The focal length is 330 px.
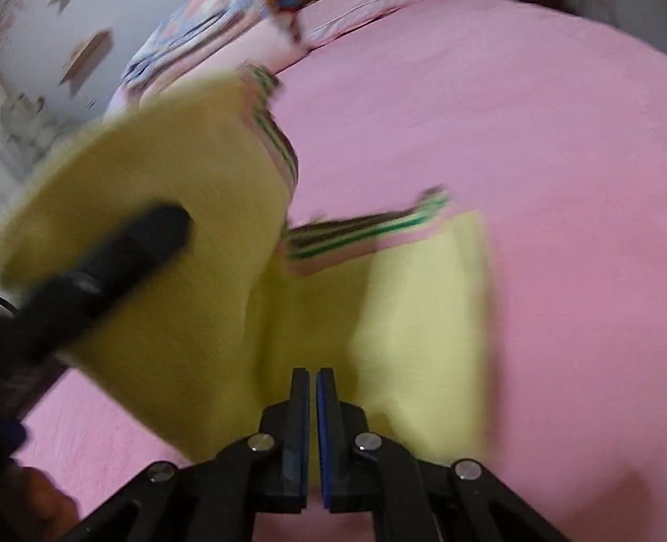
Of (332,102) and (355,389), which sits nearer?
(355,389)

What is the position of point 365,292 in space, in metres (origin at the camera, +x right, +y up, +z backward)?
(0.020, -0.013, -0.199)

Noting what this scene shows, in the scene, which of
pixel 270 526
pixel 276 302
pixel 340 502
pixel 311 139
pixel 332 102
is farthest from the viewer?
pixel 332 102

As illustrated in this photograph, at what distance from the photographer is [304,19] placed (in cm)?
110.1

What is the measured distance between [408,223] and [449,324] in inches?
3.61

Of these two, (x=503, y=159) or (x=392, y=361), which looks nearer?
(x=392, y=361)

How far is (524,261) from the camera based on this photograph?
169 millimetres

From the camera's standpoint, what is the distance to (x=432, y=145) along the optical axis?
287mm

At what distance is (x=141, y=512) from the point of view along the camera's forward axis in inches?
1.73

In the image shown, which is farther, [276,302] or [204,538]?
[276,302]

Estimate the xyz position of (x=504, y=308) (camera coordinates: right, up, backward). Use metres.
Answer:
(0.093, -0.019, -0.159)

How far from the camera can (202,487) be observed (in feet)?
0.190

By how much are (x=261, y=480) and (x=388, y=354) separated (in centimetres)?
10.9

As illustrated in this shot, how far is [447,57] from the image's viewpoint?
44.0 cm

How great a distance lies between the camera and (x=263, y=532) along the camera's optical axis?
13.1cm

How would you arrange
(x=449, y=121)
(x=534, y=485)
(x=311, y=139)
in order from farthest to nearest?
(x=311, y=139), (x=449, y=121), (x=534, y=485)

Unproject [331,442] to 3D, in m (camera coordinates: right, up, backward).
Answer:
(0.000, -0.045, -0.077)

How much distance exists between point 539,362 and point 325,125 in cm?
42.0

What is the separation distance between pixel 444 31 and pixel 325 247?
667mm

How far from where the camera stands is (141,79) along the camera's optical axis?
0.925m

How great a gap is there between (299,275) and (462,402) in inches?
5.52

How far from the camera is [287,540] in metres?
0.124

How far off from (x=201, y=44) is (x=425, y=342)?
1.226 m
